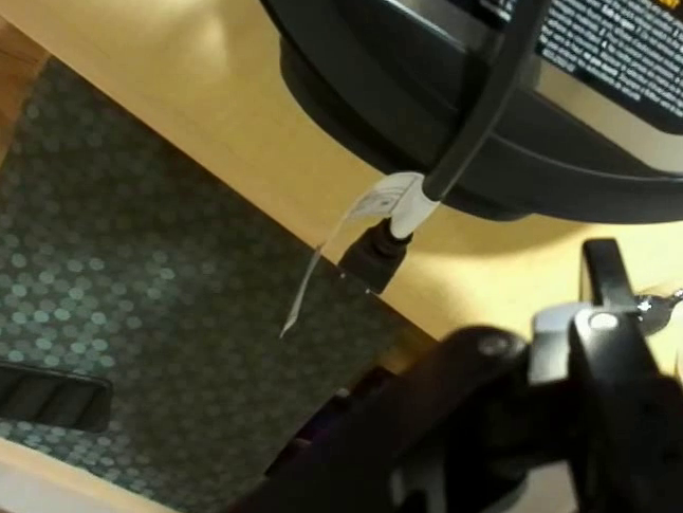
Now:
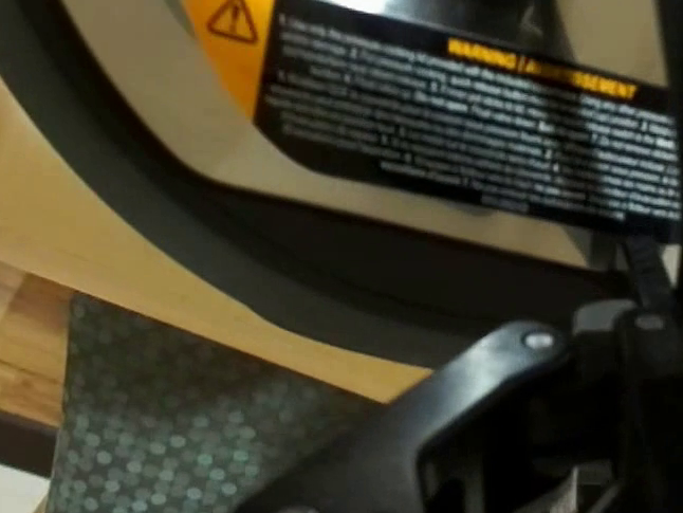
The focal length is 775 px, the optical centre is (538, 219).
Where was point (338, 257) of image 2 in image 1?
[422, 64]
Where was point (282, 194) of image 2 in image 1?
[395, 1]
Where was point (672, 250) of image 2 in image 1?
[665, 137]
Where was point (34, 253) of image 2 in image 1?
[52, 29]
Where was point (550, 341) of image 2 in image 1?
on the gripper
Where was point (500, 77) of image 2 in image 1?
out of view
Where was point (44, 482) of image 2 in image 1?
out of view
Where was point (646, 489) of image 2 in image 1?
on the gripper
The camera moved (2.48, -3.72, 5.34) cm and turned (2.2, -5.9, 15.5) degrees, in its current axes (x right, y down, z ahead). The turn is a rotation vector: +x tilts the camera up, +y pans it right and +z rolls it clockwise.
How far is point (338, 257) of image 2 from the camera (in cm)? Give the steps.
Match in image 1: (422, 64)
Lens distortion: small
With the camera's turn undone = (422, 64) rotated by (-2.2, 5.9, -15.5) degrees = (470, 121)
Parallax in y = 121 - 257 = -136 px
Pixels from centre = 121 - 219 = -98 px
Depth = (focal length * move down - pixels from centre * move ahead) / parallax = (775 * (-3.72) - (-98) * 5.34) / (-136) = (-2883 - (-523.32)) / (-136) = -2359.68 / (-136) = 17.4 cm
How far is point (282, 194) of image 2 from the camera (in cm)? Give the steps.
Match in image 1: (395, 1)
Lens distortion: small
With the camera's turn undone = (395, 1) rotated by (-2.2, 5.9, -15.5) degrees = (429, 70)
Parallax in x = 429 - 282 = 147 px
Pixels from centre = 429 - 538 = -109 px
Depth = (focal length * move right - pixels from centre * move ahead) / parallax = (775 * 2.48 - (-109) * 5.34) / 147 = (1922 - (-582.06)) / 147 = 2504.06 / 147 = 17.0 cm
